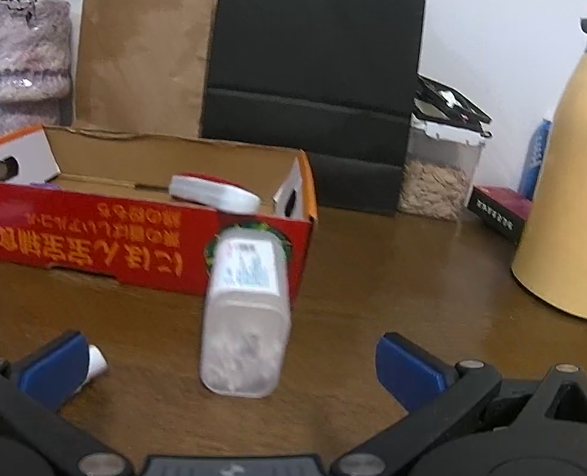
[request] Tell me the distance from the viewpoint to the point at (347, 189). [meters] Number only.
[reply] 0.541
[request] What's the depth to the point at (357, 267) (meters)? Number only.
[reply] 0.400
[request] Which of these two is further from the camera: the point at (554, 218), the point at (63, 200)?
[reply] point at (554, 218)
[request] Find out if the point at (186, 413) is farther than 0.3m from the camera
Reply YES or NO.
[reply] NO
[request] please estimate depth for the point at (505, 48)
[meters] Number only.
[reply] 0.580
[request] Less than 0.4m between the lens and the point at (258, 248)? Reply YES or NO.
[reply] YES
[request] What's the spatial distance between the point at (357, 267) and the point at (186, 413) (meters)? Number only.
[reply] 0.232
